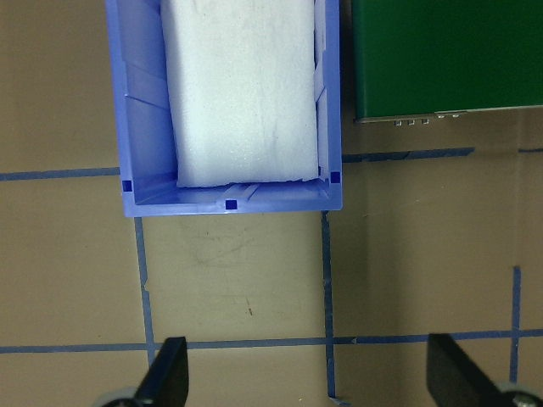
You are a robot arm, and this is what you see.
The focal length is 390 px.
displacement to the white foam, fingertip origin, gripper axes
2.1 in left, 7.2 in up and 12.0 in forward
